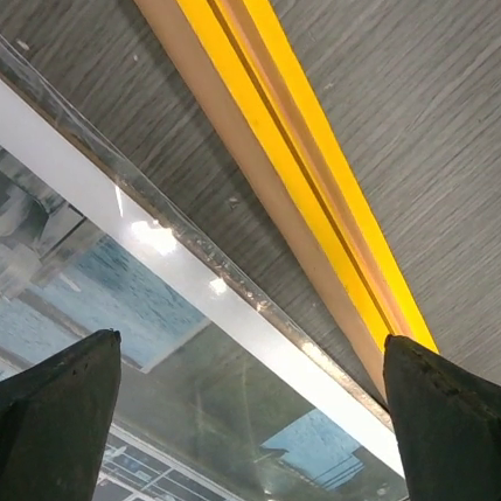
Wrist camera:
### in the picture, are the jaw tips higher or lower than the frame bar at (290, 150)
The jaw tips are lower in the picture.

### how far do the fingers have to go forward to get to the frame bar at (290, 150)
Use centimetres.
About 4.4 cm.

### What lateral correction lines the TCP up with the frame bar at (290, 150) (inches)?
For the frame bar at (290, 150): 0.5 in right.

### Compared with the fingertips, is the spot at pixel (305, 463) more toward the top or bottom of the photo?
The spot at pixel (305, 463) is nearer the bottom of the photo than the fingertips.

